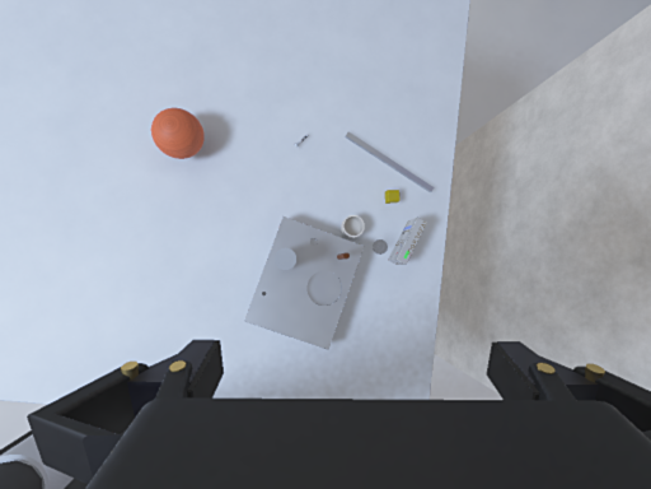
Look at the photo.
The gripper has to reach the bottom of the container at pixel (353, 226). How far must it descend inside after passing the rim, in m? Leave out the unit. 0.018
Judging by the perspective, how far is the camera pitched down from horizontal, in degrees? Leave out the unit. 83
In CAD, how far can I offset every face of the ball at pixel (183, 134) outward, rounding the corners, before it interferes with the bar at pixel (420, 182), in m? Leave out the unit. 0.207
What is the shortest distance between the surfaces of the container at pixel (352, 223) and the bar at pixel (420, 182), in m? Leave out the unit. 0.101
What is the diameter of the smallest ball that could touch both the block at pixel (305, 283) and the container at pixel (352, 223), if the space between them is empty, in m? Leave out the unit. 0.007
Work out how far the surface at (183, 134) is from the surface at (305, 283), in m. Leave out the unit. 0.254
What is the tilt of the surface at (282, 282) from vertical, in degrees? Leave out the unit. 90
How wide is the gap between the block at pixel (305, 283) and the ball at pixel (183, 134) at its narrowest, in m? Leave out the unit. 0.149
